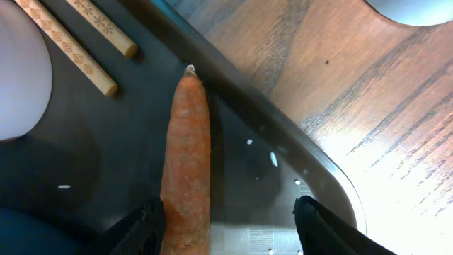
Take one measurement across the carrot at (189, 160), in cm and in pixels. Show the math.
Real span ≈ 1.9 cm
Edge pixels: (165, 160), (210, 160)
Apparent span = 210 − 165 = 45 px
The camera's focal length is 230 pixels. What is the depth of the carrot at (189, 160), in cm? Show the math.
Distance = focal length × real span / apparent span = 230 × 1.9 / 45 = 9.7 cm
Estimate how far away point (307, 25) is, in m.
0.104
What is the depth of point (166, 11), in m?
0.092
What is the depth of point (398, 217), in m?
0.110
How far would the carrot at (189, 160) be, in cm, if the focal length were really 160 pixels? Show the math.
Distance = focal length × real span / apparent span = 160 × 1.9 / 45 = 6.8 cm
